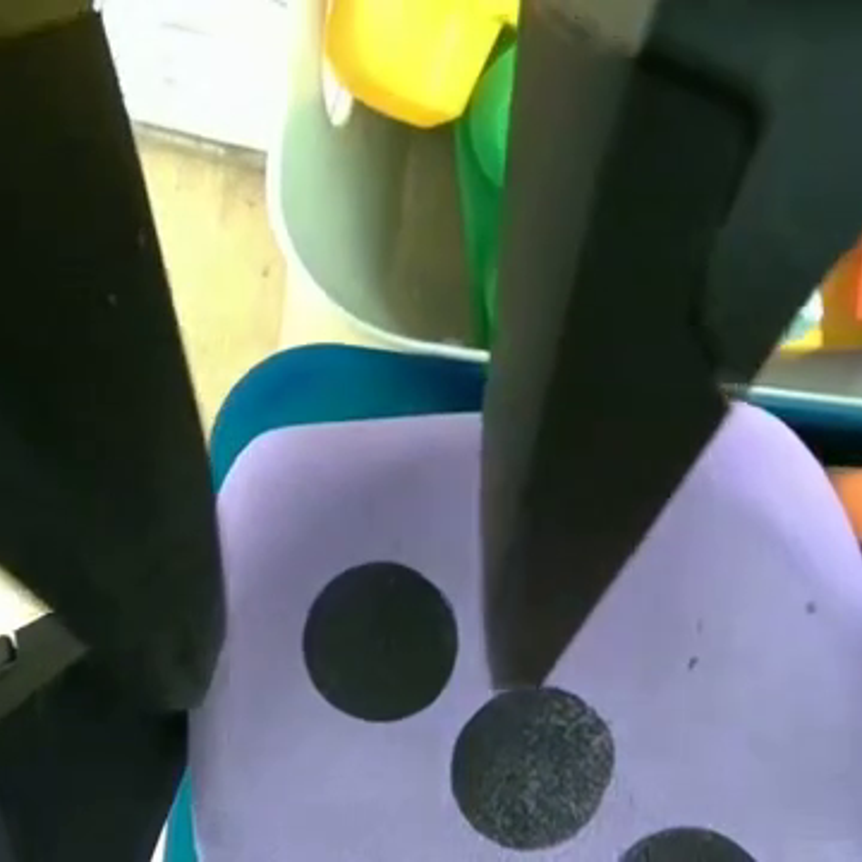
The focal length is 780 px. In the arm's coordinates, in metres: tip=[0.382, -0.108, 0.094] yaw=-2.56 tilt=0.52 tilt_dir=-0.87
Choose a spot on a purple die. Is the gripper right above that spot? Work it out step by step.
Purple die: pixel (683, 657)
Where the gripper would land: (519, 567)
Gap right in the picture: about 0.015 m
Gap up in the picture: about -0.009 m
Picture right, in the arm's axes = (cos(yaw), sin(yaw)) = (cos(-2.56), sin(-2.56)) = (-0.836, -0.549)
Picture up, in the arm's axes = (-sin(yaw), cos(yaw)) = (0.549, -0.836)
Move = gap right * picture right + gap up * picture up = 0.015 * (-0.836, -0.549) + (-0.009) * (0.549, -0.836) = (-0.017, -0.001) m
Target = tip + move = (0.382, -0.108) + (-0.017, -0.001) = (0.365, -0.109) m
Distance to move = sqrt((-0.017)^2 + (-0.001)^2) = 0.017 m
Lined up (within 0.02 m)? 0.017 < 0.02, so yes
